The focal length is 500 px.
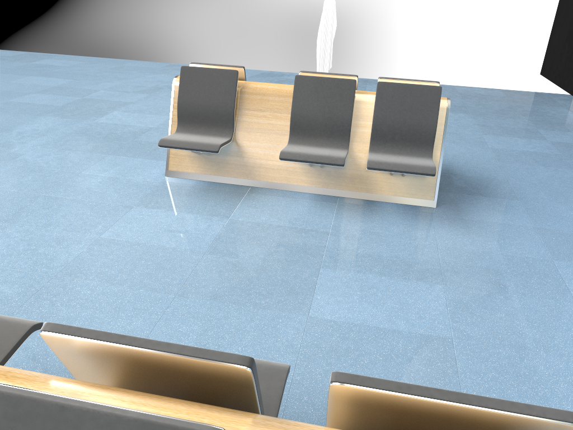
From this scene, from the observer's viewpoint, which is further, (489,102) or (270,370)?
(489,102)

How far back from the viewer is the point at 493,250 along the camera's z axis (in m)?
3.35

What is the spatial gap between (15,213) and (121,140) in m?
1.76

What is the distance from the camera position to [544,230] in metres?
3.65

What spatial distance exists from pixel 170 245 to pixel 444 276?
1.73 meters

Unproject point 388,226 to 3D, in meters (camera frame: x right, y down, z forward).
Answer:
(0.74, 0.08, 3.61)

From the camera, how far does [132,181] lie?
163 inches

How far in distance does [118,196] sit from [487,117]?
4987 mm

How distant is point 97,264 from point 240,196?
133 cm

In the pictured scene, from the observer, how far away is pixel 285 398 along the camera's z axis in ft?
6.92

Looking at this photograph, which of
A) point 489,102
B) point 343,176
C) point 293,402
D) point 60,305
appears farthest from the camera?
point 489,102

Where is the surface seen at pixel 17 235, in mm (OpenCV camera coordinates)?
(-1770, 134, 3259)

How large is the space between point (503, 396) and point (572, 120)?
19.0 ft

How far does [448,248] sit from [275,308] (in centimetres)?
136

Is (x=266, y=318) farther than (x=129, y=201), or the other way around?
(x=129, y=201)

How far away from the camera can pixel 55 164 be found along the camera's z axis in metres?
4.43

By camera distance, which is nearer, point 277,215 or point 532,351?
point 532,351

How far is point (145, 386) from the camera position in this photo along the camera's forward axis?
1218mm

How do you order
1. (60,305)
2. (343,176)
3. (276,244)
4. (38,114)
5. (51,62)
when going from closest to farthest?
(60,305) → (276,244) → (343,176) → (38,114) → (51,62)

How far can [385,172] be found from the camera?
3.98 metres

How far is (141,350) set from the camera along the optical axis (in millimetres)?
1063

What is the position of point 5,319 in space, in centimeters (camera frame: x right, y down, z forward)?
(-106, 39, 187)

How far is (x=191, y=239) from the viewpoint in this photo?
3303 millimetres
